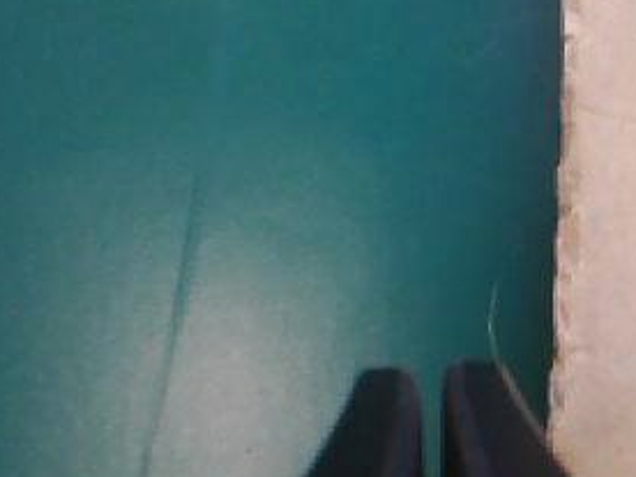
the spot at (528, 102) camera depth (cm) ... 24
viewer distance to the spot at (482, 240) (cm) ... 24
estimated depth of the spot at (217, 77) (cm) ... 26
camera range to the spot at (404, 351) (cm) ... 25
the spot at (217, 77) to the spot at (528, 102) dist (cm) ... 7
